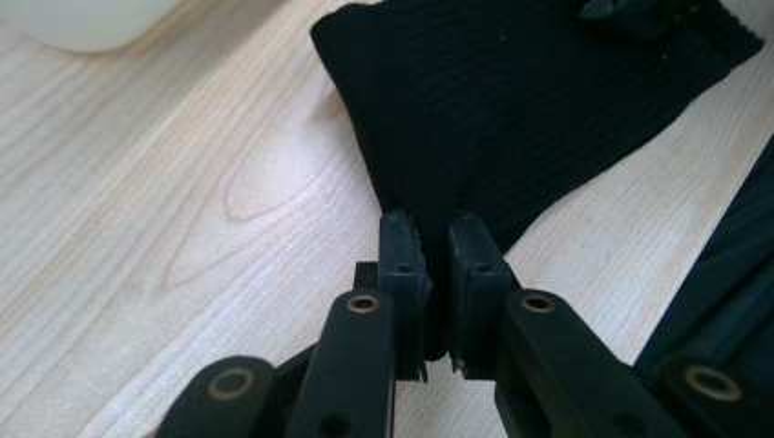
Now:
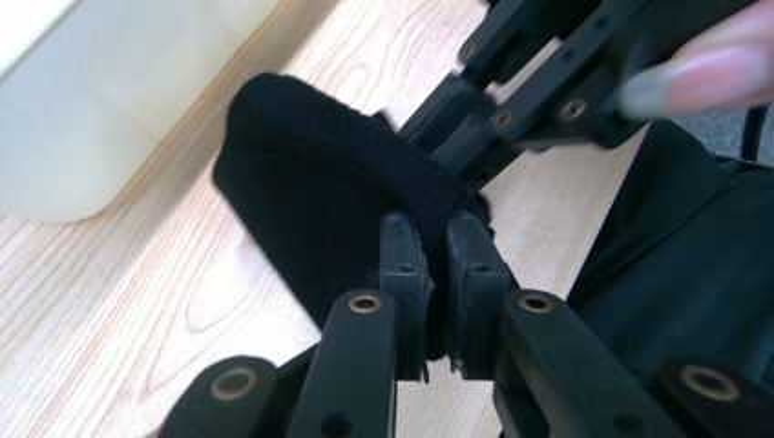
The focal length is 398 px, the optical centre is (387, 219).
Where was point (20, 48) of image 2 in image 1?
out of view
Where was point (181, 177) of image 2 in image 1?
[235, 25]
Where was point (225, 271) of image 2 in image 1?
[282, 149]
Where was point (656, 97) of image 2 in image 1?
moved
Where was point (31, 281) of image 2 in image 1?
[17, 124]
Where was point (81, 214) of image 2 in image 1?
[97, 41]
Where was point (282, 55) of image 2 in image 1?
out of view
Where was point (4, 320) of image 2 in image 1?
out of view
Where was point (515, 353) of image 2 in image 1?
on the gripper
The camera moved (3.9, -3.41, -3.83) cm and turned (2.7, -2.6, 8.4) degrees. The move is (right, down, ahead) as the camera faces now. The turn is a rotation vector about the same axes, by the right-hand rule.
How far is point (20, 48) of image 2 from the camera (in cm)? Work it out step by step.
Match in image 1: out of view, so can't triangulate
Estimated depth ≈ 11.0 cm
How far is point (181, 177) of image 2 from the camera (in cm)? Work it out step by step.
Match in image 1: (235, 25)
Lens distortion: small
Corrected for the turn = (235, 25) rotated by (-2.7, 2.6, -8.4) degrees = (234, 73)
Shift in y = 73 - 177 = -104 px
Pixels from centre = 73 - 219 = -146 px
Depth = (focal length · move down - pixels from centre · move ahead) / shift = (398 · (-3.41) - (-146) · (-3.83)) / (-104) = (-1357.18 - 559.18) / (-104) = -1916.36 / (-104) = 18.4 cm
